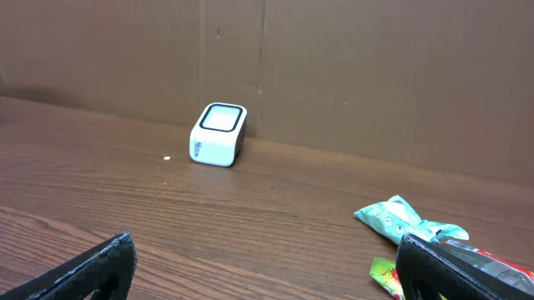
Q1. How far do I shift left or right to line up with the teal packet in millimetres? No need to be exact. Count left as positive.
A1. -166

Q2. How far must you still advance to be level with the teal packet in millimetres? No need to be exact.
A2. 219

